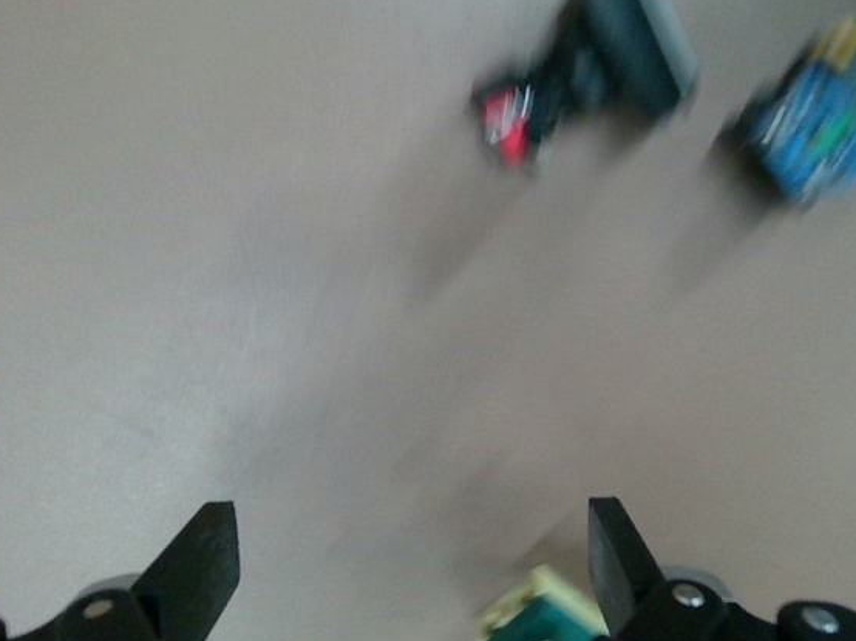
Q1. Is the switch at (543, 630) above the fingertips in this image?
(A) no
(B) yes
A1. (A) no

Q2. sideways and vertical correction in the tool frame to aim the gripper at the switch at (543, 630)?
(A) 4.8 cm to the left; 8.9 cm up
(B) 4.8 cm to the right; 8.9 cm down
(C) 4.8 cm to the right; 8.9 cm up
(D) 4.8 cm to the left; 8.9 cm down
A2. (B) 4.8 cm to the right; 8.9 cm down

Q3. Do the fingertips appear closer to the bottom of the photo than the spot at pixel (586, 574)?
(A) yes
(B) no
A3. (B) no

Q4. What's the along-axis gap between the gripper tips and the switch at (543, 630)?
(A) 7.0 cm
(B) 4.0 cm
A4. (A) 7.0 cm

